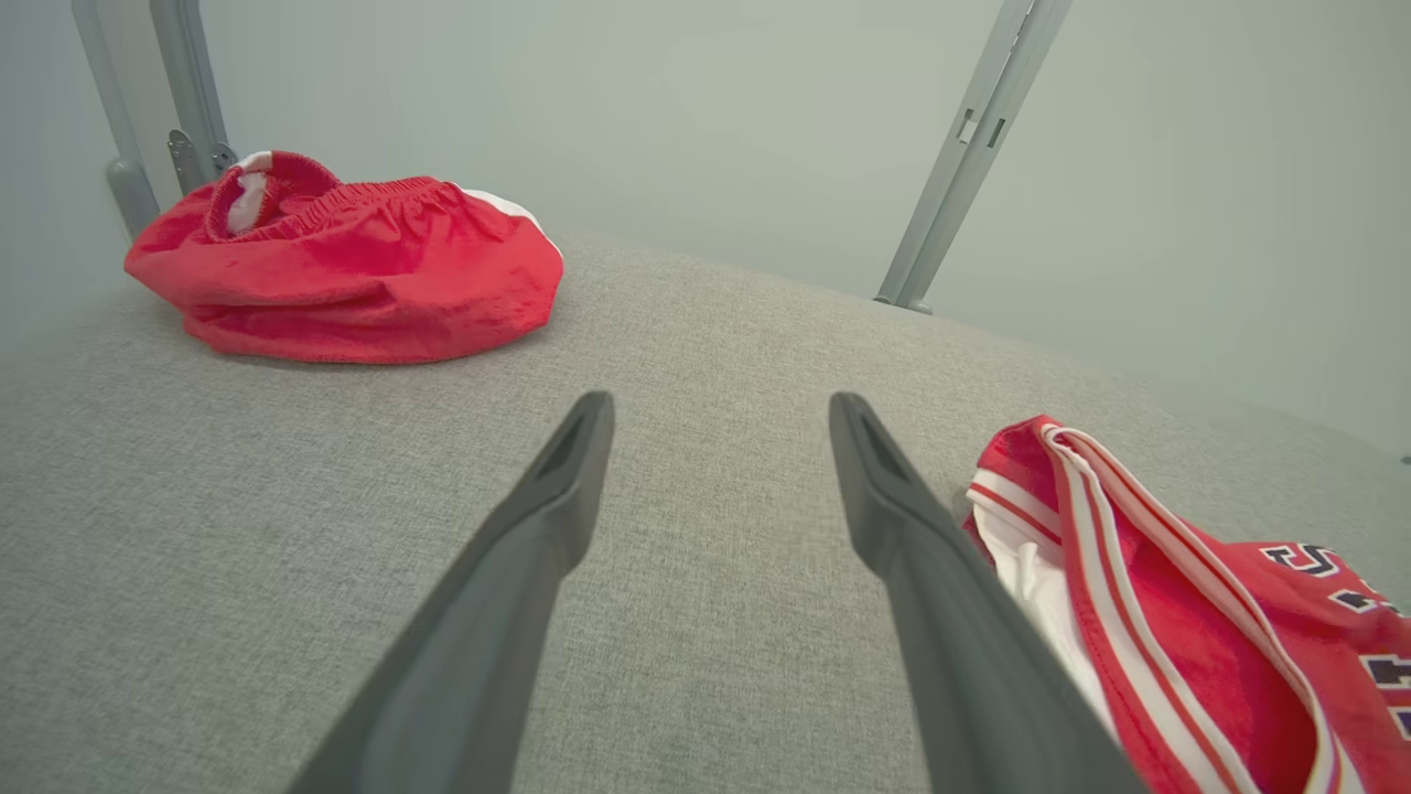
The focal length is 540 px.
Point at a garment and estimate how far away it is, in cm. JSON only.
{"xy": [315, 268], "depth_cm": 25.2}
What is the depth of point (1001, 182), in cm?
70.3
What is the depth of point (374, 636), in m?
0.173
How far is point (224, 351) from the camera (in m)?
0.247
